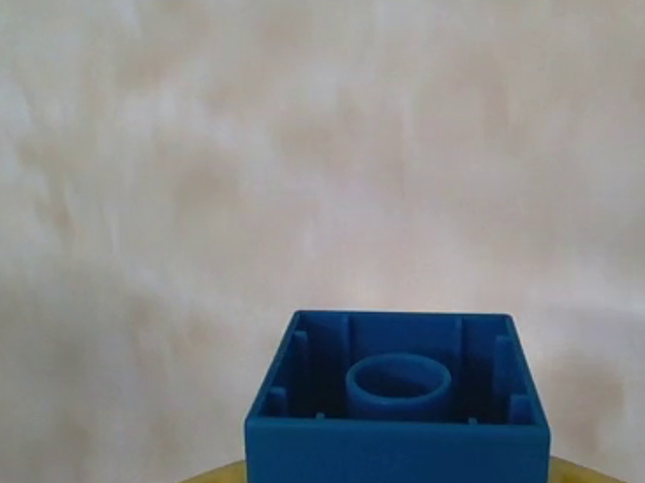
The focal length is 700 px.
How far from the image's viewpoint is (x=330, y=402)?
0.101m

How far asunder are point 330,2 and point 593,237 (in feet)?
0.393

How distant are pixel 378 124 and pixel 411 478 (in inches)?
6.43

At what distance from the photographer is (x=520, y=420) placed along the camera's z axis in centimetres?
7.5

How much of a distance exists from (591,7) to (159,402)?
191mm

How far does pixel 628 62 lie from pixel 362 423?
0.510 ft

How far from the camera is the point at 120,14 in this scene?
0.938 ft

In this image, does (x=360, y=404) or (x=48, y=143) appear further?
(x=48, y=143)

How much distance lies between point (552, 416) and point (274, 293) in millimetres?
97

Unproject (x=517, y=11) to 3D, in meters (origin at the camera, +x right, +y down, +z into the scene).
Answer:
(0.059, -0.069, 0.203)

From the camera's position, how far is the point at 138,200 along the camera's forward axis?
26.7cm

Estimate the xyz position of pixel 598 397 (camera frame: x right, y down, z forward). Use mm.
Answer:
(73, 41, 178)

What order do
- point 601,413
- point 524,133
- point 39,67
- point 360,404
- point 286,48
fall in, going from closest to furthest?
point 360,404
point 601,413
point 524,133
point 286,48
point 39,67

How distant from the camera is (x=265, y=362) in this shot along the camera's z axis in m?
0.230

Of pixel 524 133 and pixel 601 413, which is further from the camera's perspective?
pixel 524 133

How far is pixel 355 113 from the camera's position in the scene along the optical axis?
8.90 inches

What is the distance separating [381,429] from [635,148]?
14.3 centimetres

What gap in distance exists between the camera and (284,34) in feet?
0.802

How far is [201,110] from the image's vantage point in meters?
0.258

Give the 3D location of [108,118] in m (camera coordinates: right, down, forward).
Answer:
(-0.084, -0.049, 0.281)

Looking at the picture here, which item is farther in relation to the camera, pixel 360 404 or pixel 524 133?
pixel 524 133

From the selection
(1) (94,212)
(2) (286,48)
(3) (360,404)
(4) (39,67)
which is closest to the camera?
(3) (360,404)

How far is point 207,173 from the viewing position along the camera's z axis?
253 millimetres
